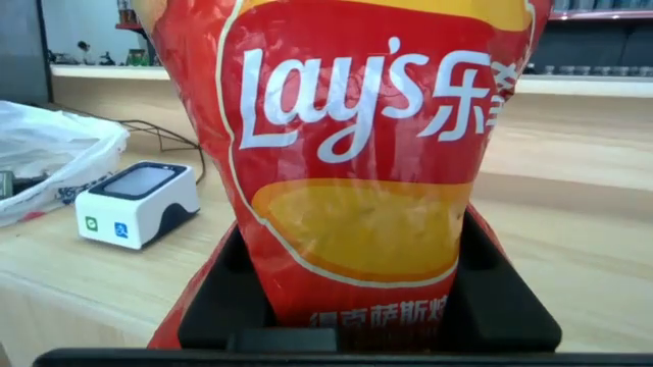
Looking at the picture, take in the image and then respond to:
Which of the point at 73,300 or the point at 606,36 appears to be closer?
the point at 73,300

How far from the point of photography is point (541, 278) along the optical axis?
1.099ft

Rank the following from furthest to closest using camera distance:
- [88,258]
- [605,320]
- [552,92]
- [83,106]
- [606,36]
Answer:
[606,36], [83,106], [552,92], [88,258], [605,320]

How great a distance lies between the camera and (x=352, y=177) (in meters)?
0.063

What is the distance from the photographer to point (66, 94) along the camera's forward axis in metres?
0.880

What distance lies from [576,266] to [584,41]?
5.693 ft

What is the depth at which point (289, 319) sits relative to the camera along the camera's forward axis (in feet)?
0.245

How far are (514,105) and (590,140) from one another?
0.418 ft

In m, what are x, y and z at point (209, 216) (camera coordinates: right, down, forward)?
(-0.158, 0.047, 0.460)

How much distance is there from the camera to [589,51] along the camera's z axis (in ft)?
5.183

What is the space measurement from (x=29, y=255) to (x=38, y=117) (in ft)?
1.243

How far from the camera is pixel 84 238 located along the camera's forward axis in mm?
409

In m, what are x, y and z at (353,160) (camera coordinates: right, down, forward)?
(0.006, -0.004, 0.063)

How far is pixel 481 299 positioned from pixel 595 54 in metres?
2.068

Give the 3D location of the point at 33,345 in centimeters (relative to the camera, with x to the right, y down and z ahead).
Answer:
(-32.0, 17.9, 36.4)

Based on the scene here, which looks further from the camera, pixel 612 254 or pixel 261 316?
pixel 612 254

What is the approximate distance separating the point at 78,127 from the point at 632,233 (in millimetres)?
908

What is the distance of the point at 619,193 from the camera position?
0.517 meters

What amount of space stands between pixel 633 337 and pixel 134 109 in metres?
1.039

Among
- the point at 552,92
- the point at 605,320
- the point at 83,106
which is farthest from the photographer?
the point at 83,106

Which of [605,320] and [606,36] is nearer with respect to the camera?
[605,320]

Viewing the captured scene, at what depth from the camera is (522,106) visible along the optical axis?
1.802 feet

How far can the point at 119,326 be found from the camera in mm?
280
